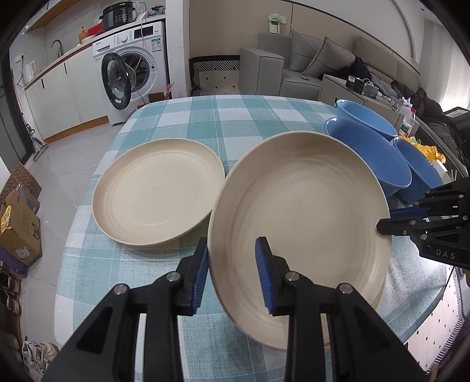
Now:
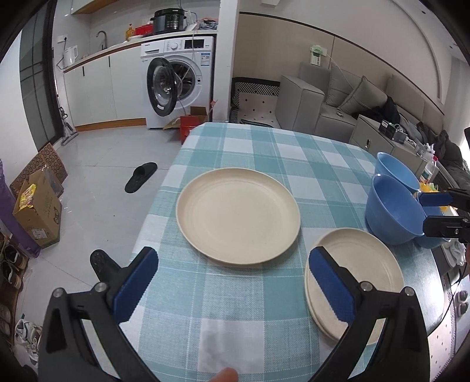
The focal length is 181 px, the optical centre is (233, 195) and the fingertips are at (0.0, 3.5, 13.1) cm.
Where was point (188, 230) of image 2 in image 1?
[106, 216]
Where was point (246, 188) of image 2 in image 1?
[169, 159]
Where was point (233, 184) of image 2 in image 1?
[156, 158]
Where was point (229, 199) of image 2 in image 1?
[150, 175]
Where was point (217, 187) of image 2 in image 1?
[140, 165]
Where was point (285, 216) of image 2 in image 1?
[210, 181]
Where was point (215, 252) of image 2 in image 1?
[130, 235]
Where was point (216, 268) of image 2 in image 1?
[130, 252]
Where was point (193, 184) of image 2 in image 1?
[113, 167]
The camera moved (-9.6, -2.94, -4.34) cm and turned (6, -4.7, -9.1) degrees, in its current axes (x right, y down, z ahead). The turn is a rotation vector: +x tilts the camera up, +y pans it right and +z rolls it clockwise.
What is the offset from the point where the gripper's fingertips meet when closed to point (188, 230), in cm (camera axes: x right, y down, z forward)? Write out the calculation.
Same point in image 1: (106, 216)
Lens distortion: too large to triangulate
Depth ≈ 25.3 cm
Right of the camera ≈ -6.5 cm
Down from the camera ≈ 5.1 cm
Offset = (right, down, depth) − fingertips = (-6.5, 5.1, 25.3) − (0.0, 3.5, 13.1) = (-6.5, 1.6, 12.2) cm
If I closed now, would that point be between the fingertips? no
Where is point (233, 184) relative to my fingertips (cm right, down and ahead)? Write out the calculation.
Same point in image 1: (156, 158)
Lens distortion: too large to triangulate
Depth ≈ 33.7 cm
Right of the camera = (x − centre x) × depth ÷ focal length = (233 − 233) × 33.7 ÷ 181 = 0.0 cm
Down from the camera = (y − centre y) × depth ÷ focal length = (184 − 195) × 33.7 ÷ 181 = -2.0 cm
Offset = (right, down, depth) − fingertips = (0.0, -2.0, 33.7) − (0.0, 3.5, 13.1) = (0.0, -5.5, 20.6) cm
If I closed now, would that point be between the fingertips? no
